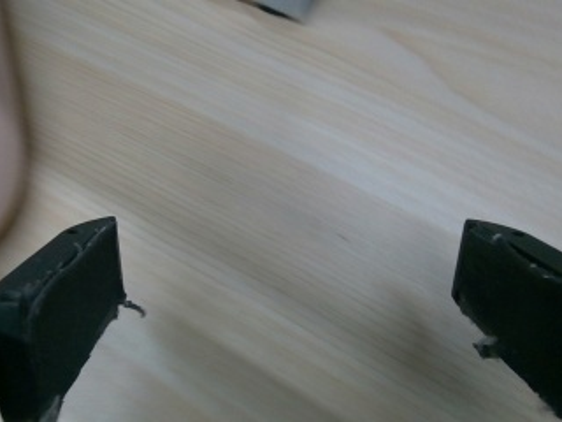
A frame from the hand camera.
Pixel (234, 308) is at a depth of 11.5 cm.
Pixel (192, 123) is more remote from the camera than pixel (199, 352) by 3.1 cm.
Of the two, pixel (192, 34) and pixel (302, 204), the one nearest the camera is pixel (302, 204).
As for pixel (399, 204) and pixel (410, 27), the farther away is pixel (410, 27).
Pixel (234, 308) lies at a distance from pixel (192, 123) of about 7.0 cm.
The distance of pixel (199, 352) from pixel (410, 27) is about 14.9 cm.
